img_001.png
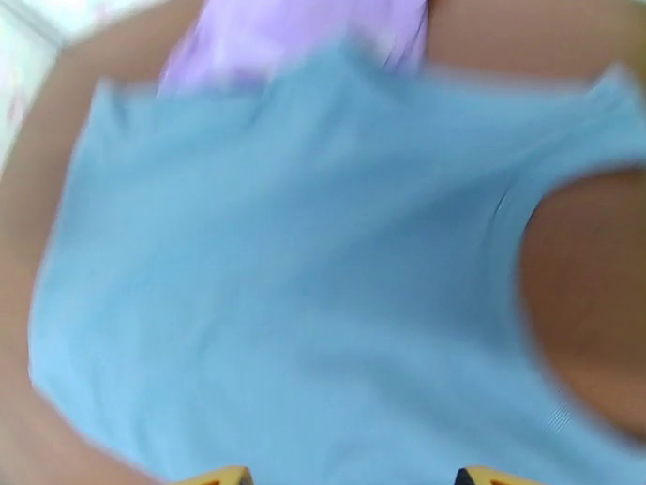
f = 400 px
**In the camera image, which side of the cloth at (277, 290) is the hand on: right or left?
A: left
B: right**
B: right

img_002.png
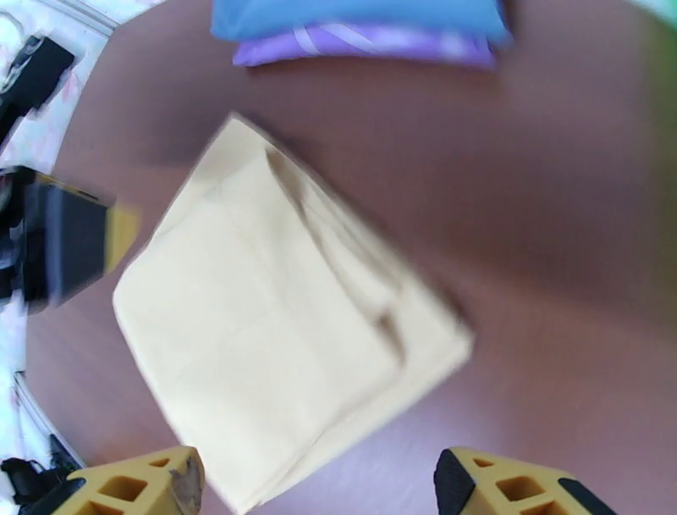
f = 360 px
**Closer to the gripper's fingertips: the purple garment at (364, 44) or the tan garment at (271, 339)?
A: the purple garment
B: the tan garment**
B: the tan garment

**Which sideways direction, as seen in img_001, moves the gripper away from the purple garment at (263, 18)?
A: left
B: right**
B: right

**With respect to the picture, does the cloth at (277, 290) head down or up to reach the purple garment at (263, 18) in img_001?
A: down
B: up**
B: up

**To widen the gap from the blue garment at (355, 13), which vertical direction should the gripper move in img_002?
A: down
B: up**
A: down

